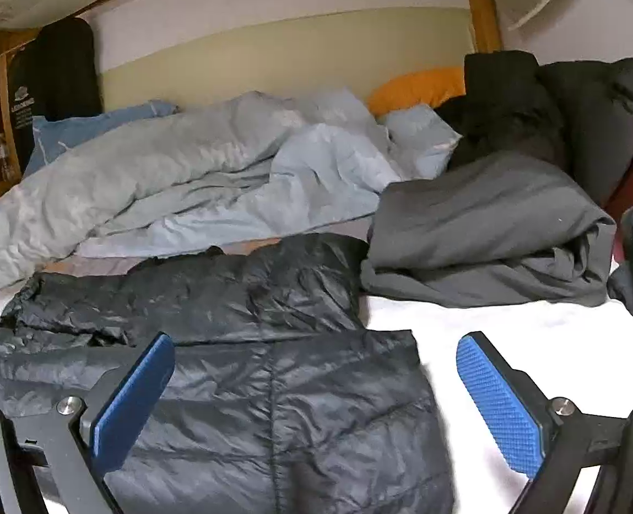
Checking the white-sheeted bed at (510, 348) against the pale blue duvet at (185, 187), the farther from the camera turns out to be the pale blue duvet.
Pixel (54, 134) lies at roughly 94 cm from the camera.
The estimated depth of pixel (433, 439) from the camera is 16 cm.
The additional distance from the camera to pixel (28, 253), beyond pixel (315, 418), is 44 cm.
A string stretched from the pale blue duvet at (185, 187) to the dark puffer jacket at (261, 392) would measure 66 cm.
